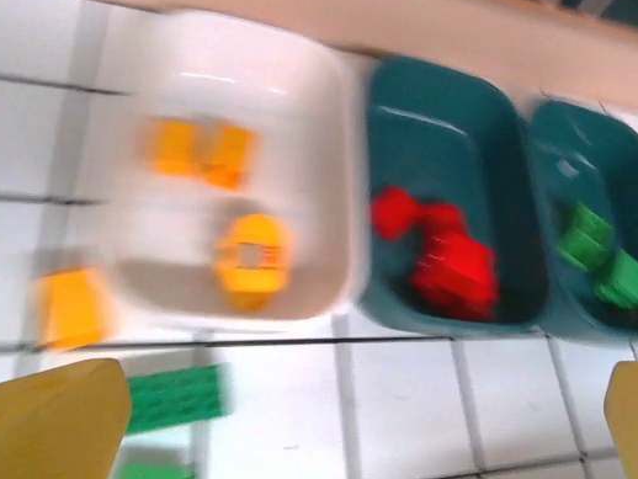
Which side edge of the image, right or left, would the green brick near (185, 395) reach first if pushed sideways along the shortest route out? left
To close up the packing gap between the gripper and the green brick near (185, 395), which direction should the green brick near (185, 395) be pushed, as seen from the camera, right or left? right
